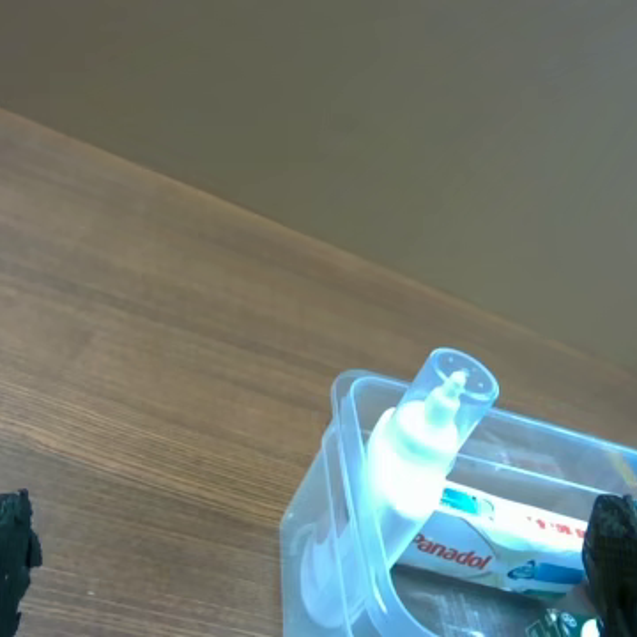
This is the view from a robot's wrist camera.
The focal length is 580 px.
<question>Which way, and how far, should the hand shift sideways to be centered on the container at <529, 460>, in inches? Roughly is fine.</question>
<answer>5 in right.</answer>
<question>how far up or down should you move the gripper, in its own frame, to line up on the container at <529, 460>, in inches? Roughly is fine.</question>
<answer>6 in down.</answer>
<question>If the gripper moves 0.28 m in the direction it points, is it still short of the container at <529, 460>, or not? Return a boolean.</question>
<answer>False</answer>
